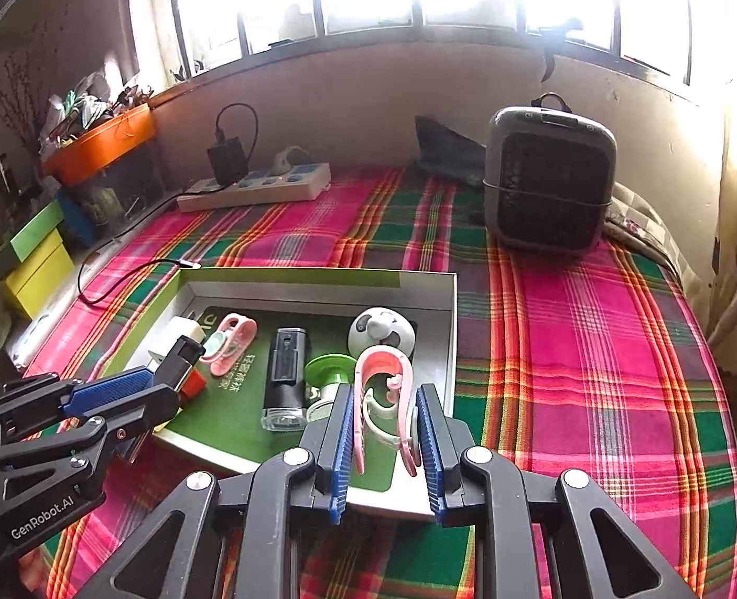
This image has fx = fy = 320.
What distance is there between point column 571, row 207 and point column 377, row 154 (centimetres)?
31.1
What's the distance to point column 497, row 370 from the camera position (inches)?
7.6
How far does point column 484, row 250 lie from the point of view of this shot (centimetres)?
28.7
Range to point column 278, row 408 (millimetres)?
165
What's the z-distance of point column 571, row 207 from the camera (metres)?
0.227
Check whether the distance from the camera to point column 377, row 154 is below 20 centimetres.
nope
